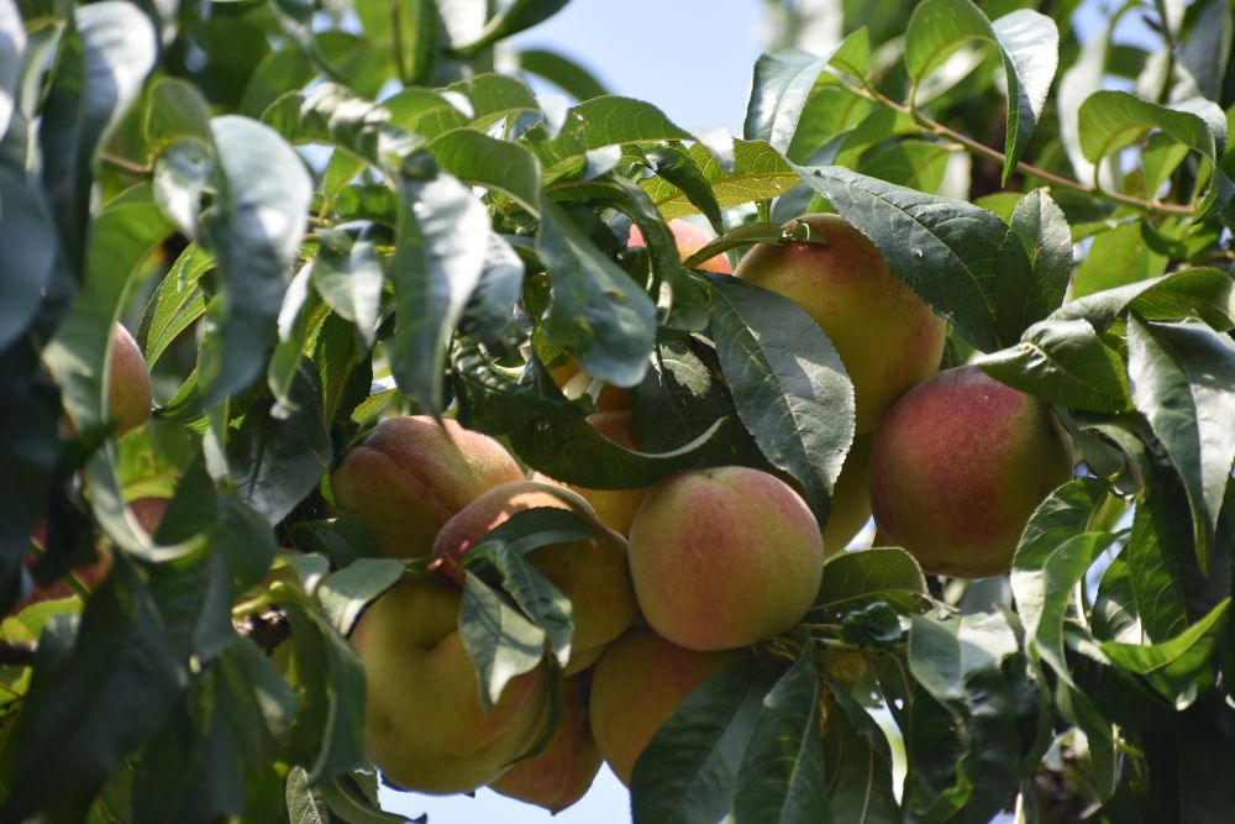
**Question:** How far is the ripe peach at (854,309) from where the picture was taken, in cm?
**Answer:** 80.9 cm

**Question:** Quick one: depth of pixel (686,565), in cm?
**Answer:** 73.9 cm

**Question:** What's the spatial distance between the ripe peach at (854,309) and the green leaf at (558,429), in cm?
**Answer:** 13.0 cm

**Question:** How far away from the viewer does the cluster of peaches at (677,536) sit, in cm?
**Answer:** 74.1 cm

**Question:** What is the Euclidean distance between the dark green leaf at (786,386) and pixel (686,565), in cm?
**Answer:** 6.6 cm

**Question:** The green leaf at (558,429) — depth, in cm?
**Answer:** 73.6 cm

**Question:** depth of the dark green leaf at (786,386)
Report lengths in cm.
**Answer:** 75.0 cm

